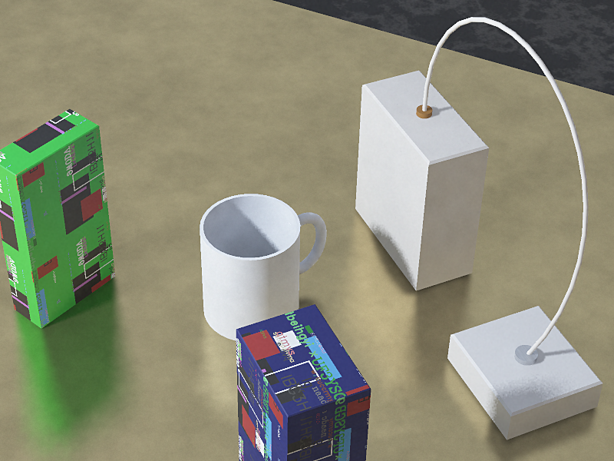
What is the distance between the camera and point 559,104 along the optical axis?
4.832ft

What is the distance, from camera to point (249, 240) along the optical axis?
122.5 cm

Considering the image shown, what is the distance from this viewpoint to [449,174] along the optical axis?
1.163 meters

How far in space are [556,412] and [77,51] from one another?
726 mm

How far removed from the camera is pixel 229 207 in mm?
1192

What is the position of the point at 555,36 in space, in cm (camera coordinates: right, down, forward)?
(57.2, -44.7, 306.6)

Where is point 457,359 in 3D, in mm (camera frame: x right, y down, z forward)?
(131, 112, 1161)

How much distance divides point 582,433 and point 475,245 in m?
0.211

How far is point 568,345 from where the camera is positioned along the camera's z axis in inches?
45.30

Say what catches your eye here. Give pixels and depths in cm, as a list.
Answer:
- box [55, 217]: 114.5 cm

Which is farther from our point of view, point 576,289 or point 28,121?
point 28,121

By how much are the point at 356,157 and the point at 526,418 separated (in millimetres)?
396

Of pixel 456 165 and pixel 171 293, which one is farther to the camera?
pixel 171 293

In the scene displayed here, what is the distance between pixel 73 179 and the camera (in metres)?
1.141

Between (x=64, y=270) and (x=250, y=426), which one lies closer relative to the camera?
(x=250, y=426)

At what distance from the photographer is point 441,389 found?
1155mm

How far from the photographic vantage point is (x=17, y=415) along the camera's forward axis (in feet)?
3.691

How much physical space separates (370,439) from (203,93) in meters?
0.518
